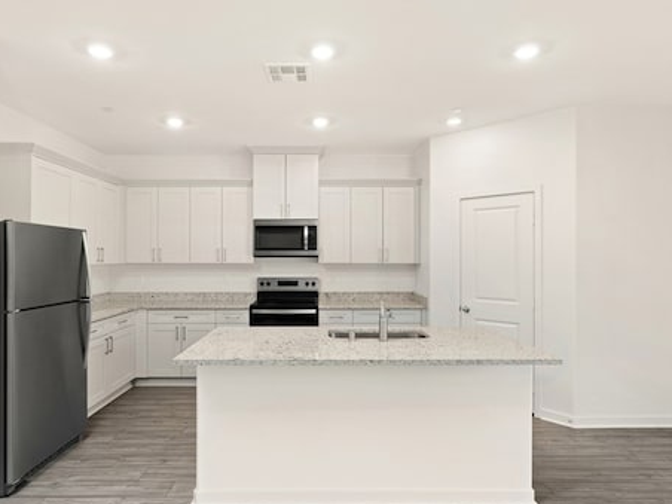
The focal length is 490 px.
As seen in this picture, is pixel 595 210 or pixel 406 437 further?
pixel 595 210

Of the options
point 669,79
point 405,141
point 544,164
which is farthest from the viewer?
point 405,141

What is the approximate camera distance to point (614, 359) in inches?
157

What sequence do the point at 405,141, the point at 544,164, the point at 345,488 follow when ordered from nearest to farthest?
1. the point at 345,488
2. the point at 544,164
3. the point at 405,141

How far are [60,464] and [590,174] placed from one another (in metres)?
4.44

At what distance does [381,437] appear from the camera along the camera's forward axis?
2702 millimetres

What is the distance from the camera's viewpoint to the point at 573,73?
3269mm

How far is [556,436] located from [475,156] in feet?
8.08

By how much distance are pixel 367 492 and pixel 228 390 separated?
95cm

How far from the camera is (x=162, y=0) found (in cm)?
226

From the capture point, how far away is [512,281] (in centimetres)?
435

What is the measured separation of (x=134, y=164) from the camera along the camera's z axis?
5620mm

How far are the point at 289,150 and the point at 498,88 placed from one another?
243 cm

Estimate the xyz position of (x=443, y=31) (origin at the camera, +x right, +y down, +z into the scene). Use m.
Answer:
(0.57, -1.17, 2.62)

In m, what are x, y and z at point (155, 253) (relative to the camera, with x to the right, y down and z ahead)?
(-2.04, 0.02, 5.42)

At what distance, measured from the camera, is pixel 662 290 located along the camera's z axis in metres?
4.01

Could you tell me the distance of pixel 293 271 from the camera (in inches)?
225

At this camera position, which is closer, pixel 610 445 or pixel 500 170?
pixel 610 445

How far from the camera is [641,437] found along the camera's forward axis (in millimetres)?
3760

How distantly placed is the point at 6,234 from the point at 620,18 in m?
3.45

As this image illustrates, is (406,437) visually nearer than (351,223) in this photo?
Yes

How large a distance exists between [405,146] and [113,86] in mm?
2989

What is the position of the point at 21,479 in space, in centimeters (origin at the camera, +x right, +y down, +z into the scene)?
(-187, 135, 281)
